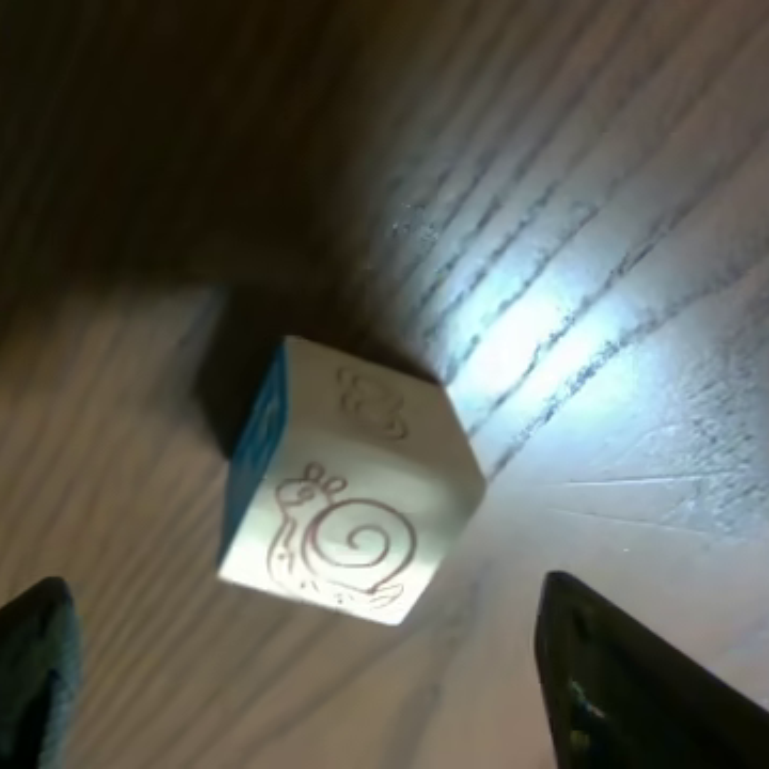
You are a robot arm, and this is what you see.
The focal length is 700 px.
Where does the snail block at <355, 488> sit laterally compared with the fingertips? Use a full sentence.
I need to move sideways to line up with the snail block at <355, 488>, and the move is 0.3 inches to the right.

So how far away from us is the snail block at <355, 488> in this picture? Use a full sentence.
Looking through the camera, the snail block at <355, 488> is about 3.7 inches away.

